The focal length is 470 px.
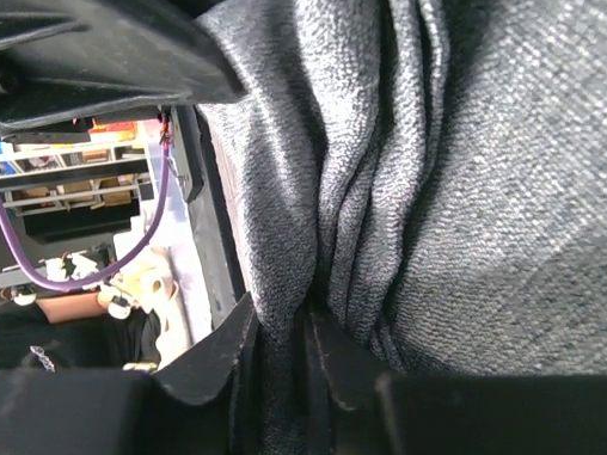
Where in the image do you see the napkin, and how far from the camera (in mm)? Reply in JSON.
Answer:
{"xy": [508, 174], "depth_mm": 92}

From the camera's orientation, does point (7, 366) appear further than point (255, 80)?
Yes

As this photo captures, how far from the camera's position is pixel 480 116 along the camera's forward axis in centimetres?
9.7

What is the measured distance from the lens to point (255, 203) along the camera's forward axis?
112 millimetres

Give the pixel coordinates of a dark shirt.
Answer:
[19, 336]

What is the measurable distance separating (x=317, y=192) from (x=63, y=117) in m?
0.072

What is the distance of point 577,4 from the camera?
0.074m

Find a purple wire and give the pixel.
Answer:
[78, 284]

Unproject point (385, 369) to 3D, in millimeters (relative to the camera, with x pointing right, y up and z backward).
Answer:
(15, -26, -85)

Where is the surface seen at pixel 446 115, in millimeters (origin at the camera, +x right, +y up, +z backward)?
(32, 25, -106)

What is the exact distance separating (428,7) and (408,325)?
0.260ft

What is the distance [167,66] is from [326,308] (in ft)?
0.231

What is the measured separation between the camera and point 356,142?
0.107 metres

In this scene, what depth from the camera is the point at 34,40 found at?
106mm

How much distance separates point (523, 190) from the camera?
0.291 ft

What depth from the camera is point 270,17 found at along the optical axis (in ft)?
0.335

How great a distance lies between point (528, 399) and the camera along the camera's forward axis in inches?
1.29

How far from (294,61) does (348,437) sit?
0.083 metres

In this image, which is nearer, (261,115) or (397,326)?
(261,115)

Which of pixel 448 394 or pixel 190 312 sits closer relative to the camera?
pixel 448 394
